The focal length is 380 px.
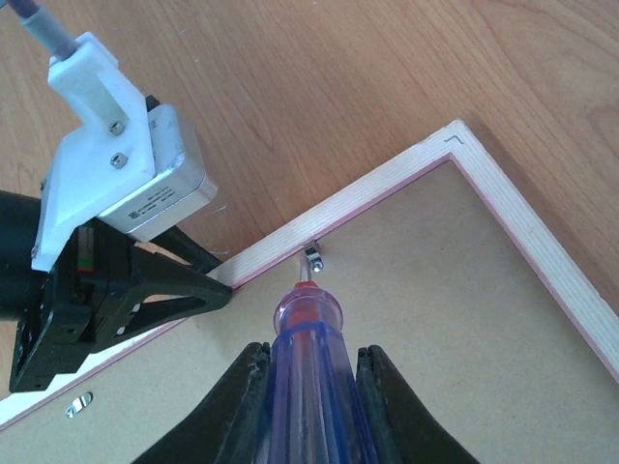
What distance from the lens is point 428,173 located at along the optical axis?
8.78 inches

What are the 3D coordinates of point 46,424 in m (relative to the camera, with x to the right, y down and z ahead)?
(-0.183, 0.136, 0.261)

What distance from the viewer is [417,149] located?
0.220 meters

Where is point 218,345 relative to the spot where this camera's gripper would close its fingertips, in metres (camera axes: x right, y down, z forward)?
(-0.059, 0.040, 0.141)

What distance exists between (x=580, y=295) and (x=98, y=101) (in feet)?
0.758

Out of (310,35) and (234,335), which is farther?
(310,35)

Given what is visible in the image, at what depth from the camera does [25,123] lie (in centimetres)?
34.3

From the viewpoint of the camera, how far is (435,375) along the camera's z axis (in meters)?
0.202

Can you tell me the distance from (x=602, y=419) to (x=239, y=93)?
29.1cm

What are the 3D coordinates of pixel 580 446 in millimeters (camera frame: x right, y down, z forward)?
(130, 103, 179)

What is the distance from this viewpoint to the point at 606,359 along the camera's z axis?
7.06 inches

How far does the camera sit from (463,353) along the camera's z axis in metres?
0.200

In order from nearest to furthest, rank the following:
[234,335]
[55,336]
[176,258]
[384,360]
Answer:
[384,360]
[55,336]
[234,335]
[176,258]

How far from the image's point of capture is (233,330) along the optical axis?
0.775ft

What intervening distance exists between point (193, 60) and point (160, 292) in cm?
20.6

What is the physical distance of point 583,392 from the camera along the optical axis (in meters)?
0.183

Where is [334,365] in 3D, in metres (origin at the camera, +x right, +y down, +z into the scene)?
(0.005, 0.028, 0.078)

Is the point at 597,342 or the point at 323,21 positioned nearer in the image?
the point at 597,342

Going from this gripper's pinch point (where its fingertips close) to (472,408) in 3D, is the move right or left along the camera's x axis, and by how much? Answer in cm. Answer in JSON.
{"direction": "right", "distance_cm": 8.3}

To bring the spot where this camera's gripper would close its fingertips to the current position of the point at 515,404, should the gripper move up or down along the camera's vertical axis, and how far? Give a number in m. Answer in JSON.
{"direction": "down", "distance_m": 0.056}

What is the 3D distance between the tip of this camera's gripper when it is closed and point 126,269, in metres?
0.109

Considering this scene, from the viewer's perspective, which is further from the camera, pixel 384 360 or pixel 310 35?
pixel 310 35

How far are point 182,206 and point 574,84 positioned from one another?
0.747 ft

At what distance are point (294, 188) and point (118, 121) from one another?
5.00 inches

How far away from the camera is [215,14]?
0.306m

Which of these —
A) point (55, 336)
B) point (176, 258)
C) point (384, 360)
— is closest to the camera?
point (384, 360)

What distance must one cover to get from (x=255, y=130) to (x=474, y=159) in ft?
0.485
